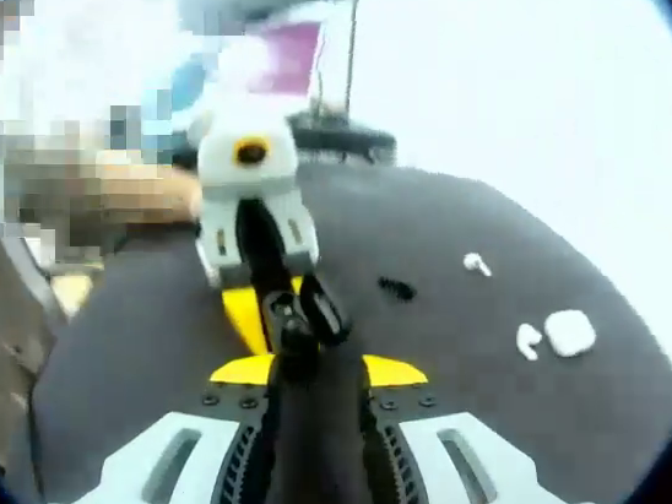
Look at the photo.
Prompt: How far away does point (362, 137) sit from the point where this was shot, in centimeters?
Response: 112.3

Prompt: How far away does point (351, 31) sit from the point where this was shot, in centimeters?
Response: 157.9

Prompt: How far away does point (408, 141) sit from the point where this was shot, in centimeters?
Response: 103.5

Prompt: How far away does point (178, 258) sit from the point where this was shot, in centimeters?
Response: 22.2

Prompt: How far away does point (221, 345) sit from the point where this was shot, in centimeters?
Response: 15.0

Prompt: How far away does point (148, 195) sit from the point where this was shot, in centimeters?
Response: 24.5

